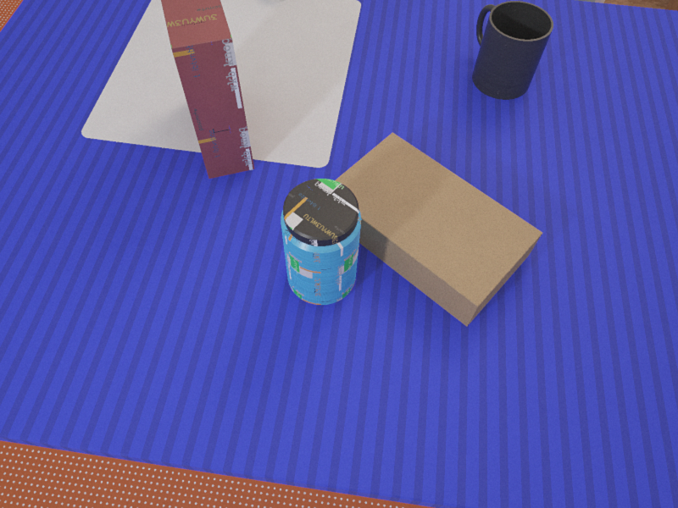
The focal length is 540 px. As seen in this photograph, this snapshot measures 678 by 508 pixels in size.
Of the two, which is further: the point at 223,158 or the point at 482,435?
the point at 223,158

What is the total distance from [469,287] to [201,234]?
33.2 cm

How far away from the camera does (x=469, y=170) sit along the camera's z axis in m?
0.743

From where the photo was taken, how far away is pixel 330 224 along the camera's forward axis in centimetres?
52.1

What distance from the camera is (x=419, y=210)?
640 millimetres

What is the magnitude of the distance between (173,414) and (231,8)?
0.677 metres

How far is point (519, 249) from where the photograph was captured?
615 mm

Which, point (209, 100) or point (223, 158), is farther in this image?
point (223, 158)

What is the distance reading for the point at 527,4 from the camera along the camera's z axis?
0.771 meters

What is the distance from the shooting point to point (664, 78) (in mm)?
848

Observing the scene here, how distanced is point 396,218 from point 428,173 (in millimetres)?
82

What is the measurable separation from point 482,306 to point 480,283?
3.6cm

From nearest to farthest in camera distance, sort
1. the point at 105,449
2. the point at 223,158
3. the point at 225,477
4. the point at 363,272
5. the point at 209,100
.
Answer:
the point at 105,449 < the point at 209,100 < the point at 363,272 < the point at 223,158 < the point at 225,477

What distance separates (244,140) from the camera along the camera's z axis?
68.5cm

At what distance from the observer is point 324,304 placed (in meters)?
0.626

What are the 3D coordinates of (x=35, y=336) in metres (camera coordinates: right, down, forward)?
(-0.338, 0.092, 0.606)

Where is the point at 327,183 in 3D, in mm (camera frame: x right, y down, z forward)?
(-12, -71, 547)
